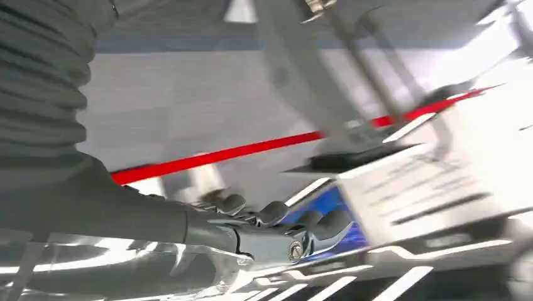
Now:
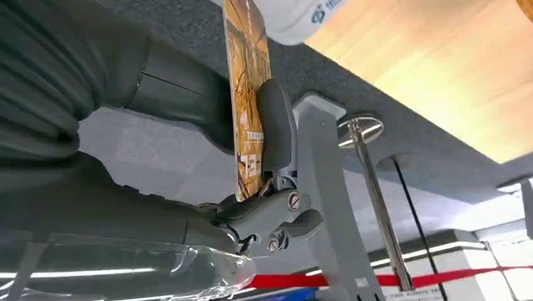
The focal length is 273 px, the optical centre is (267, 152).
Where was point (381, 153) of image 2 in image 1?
[351, 16]
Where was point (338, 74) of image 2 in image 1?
out of view
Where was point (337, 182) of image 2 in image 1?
[306, 47]
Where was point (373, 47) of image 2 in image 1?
out of view
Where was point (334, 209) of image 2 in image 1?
[310, 71]
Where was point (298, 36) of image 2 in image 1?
out of view
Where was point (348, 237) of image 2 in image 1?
[331, 91]
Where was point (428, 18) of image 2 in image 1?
out of view
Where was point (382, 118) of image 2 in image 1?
out of view
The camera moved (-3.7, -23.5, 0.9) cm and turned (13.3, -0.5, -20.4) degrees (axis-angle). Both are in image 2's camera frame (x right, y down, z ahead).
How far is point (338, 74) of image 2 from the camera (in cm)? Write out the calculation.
Same point in image 1: out of view, so can't triangulate
Depth by eye: about 125.2 cm
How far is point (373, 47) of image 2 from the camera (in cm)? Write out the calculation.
Same point in image 1: out of view, so can't triangulate
Depth by eye: about 22.5 cm
